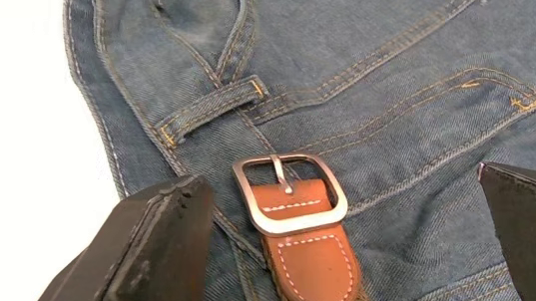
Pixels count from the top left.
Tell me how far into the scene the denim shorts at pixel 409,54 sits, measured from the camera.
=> 229 millimetres
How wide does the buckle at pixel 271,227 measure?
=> 40 millimetres
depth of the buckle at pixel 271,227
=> 153 millimetres
